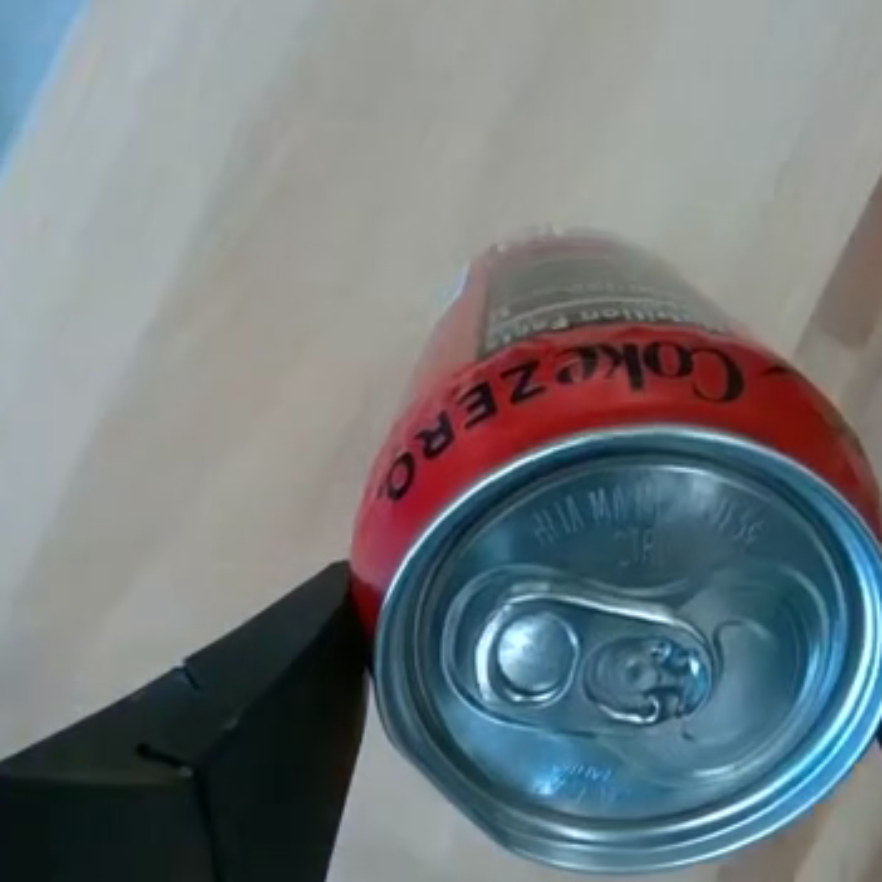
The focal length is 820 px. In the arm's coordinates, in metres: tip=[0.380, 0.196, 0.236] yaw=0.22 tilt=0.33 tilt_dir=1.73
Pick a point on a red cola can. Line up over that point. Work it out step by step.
Red cola can: pixel (624, 586)
Going straight down, the gripper lands at: (613, 602)
Error right in the image ≈ -0.002 m
Error up in the image ≈ 0.008 m
Image right, in the arm's axes = (cos(yaw), sin(yaw)) = (cos(0.22), sin(0.22)) = (0.976, 0.218)
Image up, in the arm's axes = (-sin(yaw), cos(yaw)) = (-0.218, 0.976)
Move = error right × image right + error up × image up = -0.002 × (0.976, 0.218) + 0.008 × (-0.218, 0.976) = (-0.004, 0.007) m
Target = tip + move = (0.380, 0.196) + (-0.004, 0.007) = (0.376, 0.203) m
Length of the move = √((-0.004)² + 0.007²) = 0.008 m
Lined up already (within 0.02 m)? 0.008 < 0.02, so yes
